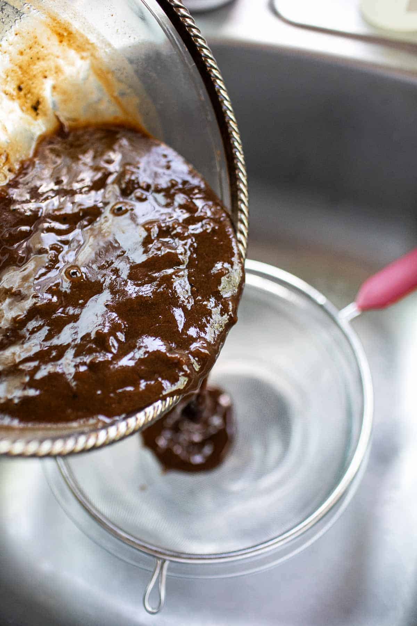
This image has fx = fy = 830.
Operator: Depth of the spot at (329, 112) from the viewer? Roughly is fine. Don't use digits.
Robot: fifty-nine centimetres
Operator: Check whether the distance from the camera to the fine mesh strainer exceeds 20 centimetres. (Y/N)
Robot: Y
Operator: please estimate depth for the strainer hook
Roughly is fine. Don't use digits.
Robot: forty-five centimetres
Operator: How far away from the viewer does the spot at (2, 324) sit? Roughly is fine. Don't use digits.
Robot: thirty-nine centimetres
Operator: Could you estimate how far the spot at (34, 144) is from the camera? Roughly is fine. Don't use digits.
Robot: forty-five centimetres
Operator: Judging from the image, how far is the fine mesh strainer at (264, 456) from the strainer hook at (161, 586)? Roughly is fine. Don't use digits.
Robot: twelve centimetres
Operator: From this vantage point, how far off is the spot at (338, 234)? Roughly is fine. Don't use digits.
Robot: sixty-four centimetres
